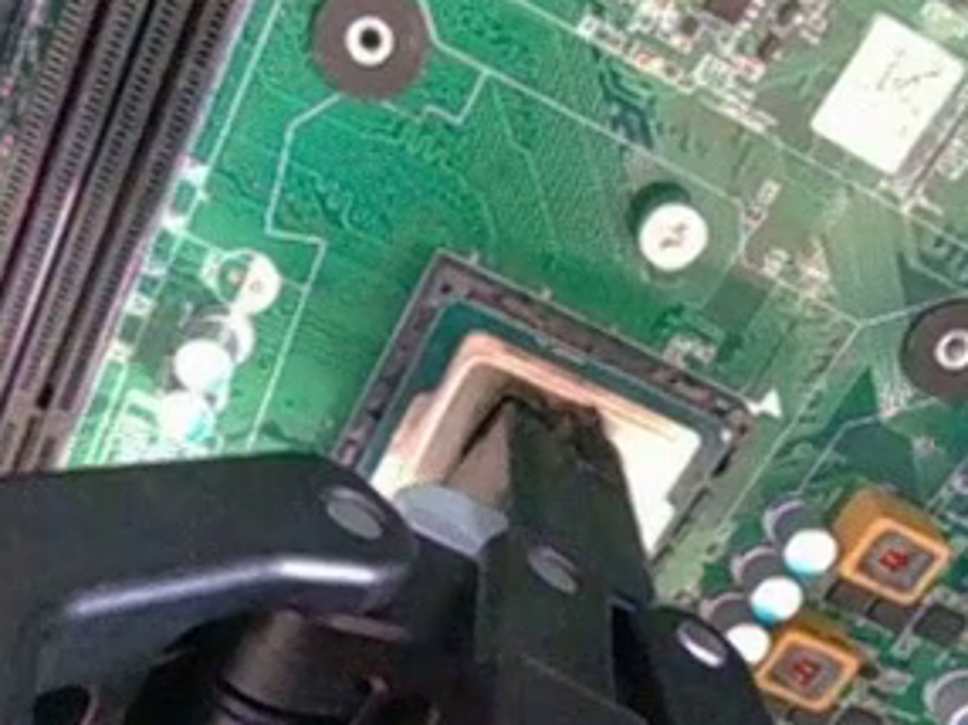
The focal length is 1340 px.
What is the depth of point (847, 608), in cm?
17.0
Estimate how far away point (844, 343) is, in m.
0.153
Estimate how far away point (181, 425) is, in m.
0.152
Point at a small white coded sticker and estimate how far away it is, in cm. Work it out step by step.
Pixel: (902, 79)
Opposite edges: (847, 69), (933, 123)
Span in pixels = √((933 - 847)² + (123 - 69)²) = 102 px
Physical span ≈ 1.1 cm
Distance from the camera = focal length × physical span / span in pixels = 1340 × 1.1 / 102 = 14.5 cm
